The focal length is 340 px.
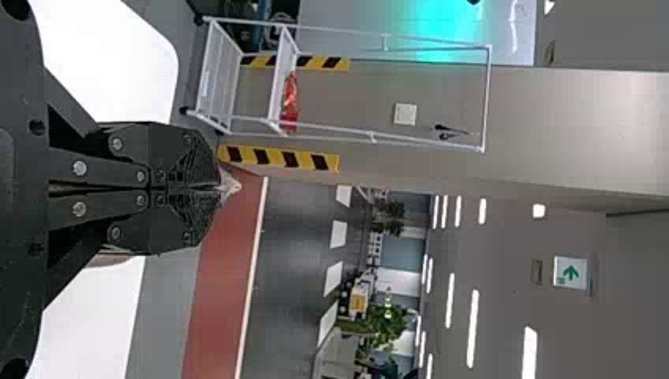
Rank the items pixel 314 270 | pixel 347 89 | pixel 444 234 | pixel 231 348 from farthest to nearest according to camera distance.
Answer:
pixel 444 234, pixel 314 270, pixel 231 348, pixel 347 89

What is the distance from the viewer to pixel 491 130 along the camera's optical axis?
191.1 centimetres

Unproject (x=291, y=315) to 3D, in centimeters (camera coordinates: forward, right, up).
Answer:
(438.6, -56.0, -163.2)

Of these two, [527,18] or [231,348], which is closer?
[527,18]

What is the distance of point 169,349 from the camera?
1972 mm

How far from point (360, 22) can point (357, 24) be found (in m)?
0.02

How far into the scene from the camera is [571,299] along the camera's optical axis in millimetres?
2834

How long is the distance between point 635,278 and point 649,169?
82.3cm

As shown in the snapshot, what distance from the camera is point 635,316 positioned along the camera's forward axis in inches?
82.78

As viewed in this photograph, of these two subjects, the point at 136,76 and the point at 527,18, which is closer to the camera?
the point at 136,76

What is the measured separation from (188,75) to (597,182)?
2.25 meters

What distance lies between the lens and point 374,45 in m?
2.09

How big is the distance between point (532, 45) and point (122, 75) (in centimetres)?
224.4

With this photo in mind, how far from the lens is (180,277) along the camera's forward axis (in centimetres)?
201.1

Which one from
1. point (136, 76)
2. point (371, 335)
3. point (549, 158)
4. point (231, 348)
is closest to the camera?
point (136, 76)

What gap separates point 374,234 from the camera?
14470mm

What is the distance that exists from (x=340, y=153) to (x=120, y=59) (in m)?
1.64

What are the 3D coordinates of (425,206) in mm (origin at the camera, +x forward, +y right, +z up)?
(14175, 3752, -745)

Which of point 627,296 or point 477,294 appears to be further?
point 477,294

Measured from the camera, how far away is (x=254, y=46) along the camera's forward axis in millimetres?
2249

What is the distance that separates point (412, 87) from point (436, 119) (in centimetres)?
24.1

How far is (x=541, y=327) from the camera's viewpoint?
333.7 cm

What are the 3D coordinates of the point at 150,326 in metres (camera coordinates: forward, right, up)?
(1.797, -0.975, -0.732)
